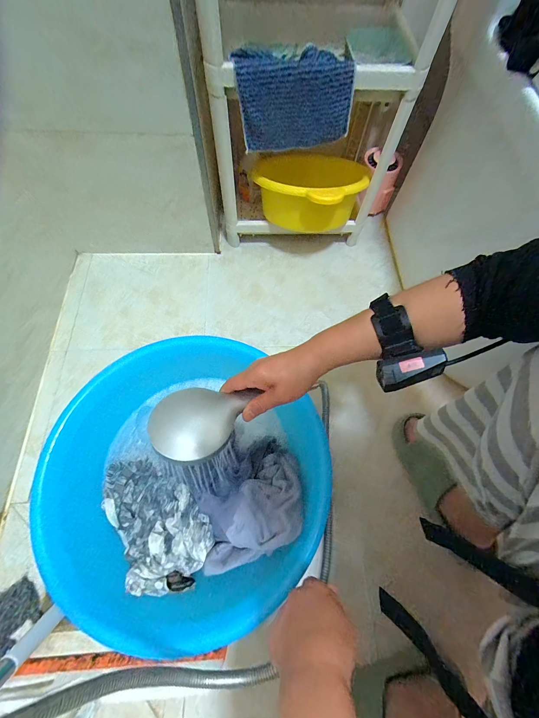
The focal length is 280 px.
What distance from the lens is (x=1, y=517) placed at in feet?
1.616

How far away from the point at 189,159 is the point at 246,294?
0.291m

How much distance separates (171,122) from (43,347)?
19.93 inches

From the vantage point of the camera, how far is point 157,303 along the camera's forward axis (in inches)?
26.57

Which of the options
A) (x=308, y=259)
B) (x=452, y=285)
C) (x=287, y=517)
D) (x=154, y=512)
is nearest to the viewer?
(x=452, y=285)

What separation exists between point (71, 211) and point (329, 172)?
23.20 inches

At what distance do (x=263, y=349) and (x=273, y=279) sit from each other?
0.200m

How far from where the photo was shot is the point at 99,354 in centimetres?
62.9

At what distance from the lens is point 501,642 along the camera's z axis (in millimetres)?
269

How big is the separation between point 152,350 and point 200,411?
0.207 metres

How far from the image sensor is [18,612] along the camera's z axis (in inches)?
17.42

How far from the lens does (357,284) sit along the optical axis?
0.738m

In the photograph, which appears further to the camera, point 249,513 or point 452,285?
point 249,513

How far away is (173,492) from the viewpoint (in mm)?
443

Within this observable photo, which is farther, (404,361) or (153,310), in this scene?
(153,310)

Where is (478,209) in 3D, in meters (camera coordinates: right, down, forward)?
(0.504, -0.360, 0.674)

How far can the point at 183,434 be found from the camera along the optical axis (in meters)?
0.320

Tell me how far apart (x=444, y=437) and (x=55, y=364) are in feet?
2.499

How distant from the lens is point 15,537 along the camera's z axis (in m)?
0.490

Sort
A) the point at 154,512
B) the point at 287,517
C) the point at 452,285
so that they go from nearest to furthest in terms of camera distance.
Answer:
the point at 452,285
the point at 287,517
the point at 154,512

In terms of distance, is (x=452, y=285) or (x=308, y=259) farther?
(x=308, y=259)

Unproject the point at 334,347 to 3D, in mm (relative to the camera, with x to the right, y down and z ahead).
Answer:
(75, -13, 325)

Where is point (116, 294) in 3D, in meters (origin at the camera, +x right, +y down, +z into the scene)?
(-0.371, -0.157, 0.676)
